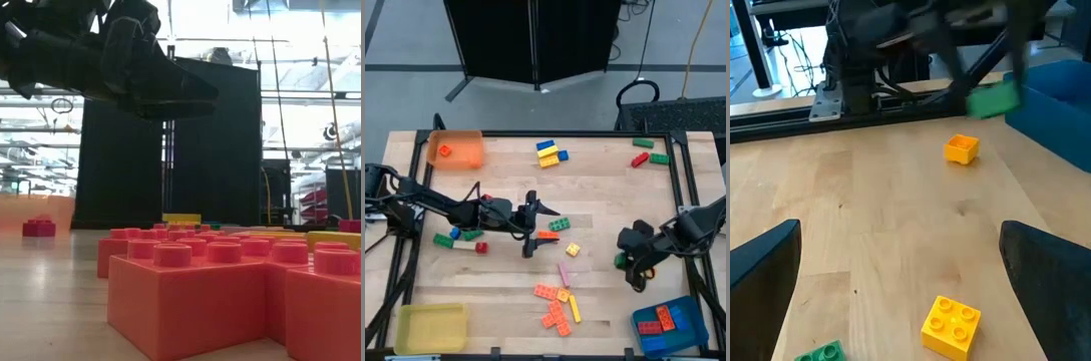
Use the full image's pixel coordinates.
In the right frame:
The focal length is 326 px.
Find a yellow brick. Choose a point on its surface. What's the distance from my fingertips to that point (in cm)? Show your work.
Where the fingertips would meet: pixel (900, 240), depth ≈ 11.0 cm
Yellow brick: pixel (950, 323), depth ≈ 21.8 cm
Forward = object depth − fingertip depth = 21.8 − 11.0 = 10.8 cm
Right of the fingertips ≈ 4.4 cm
Down from the fingertips ≈ 7.5 cm
Straight-line distance = √(forward² + right² + down²) = √(10.8² + 4.4² + 7.5²) = 13.9 cm
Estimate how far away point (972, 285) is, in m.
0.261
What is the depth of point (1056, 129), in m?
0.376
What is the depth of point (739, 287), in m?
0.068
